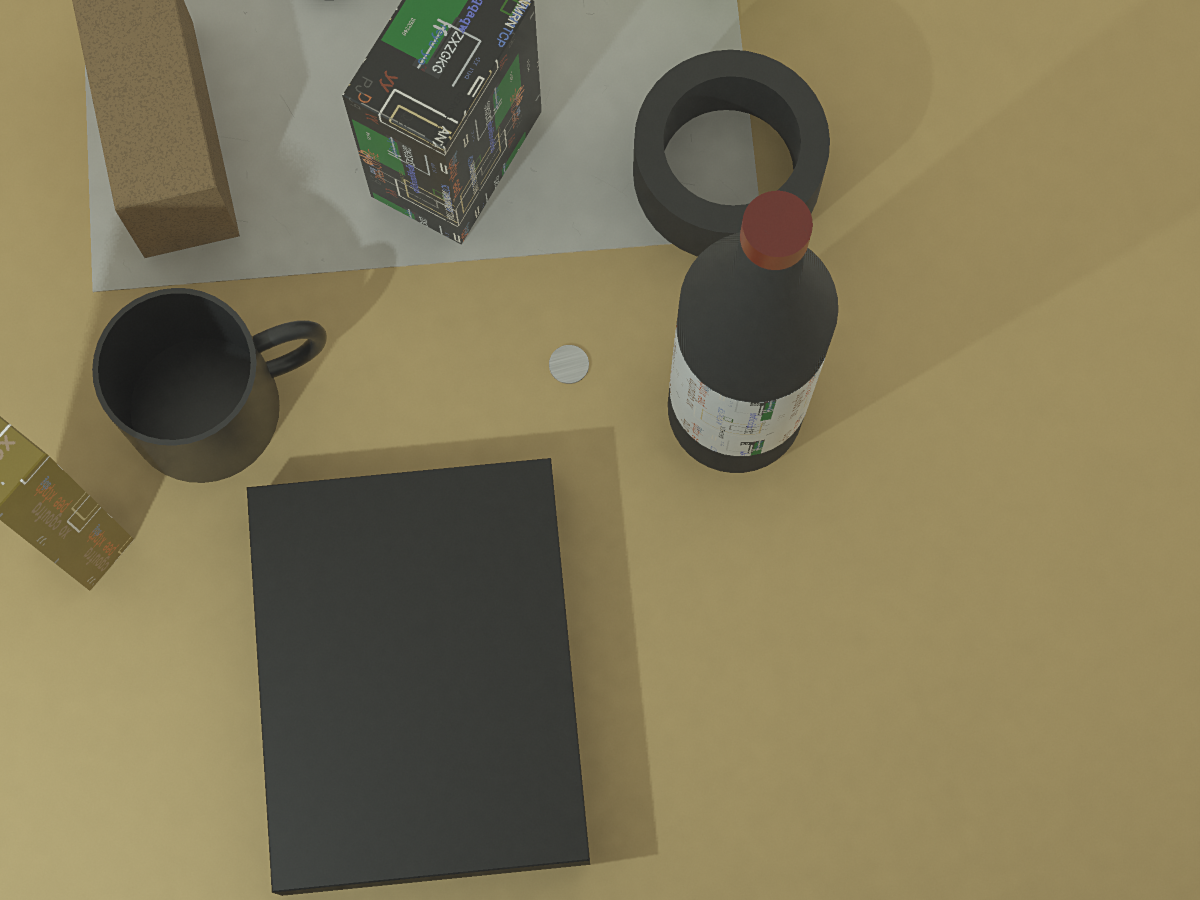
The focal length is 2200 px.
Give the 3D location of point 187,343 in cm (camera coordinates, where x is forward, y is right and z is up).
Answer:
(123.4, -23.1, 6.0)

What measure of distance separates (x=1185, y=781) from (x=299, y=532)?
19.38 inches

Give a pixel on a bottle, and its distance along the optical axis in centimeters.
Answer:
[751, 338], 101.5 centimeters

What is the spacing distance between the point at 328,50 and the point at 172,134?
0.14 m

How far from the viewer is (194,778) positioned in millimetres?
1180

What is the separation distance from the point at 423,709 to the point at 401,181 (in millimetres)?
286

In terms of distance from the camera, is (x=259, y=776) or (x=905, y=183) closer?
(x=259, y=776)

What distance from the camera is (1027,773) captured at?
1.18m

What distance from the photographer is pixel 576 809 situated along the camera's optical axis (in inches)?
44.78

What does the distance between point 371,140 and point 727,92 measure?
215 mm

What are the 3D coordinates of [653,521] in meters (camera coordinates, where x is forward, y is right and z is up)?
(1.214, 0.029, -0.039)

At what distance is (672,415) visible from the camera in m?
1.20

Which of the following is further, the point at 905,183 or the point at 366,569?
the point at 905,183

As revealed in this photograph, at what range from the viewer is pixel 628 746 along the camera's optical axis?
1.18m

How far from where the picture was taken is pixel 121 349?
3.878 feet

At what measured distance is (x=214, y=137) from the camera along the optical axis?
124.0cm

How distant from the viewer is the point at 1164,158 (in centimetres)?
126.5
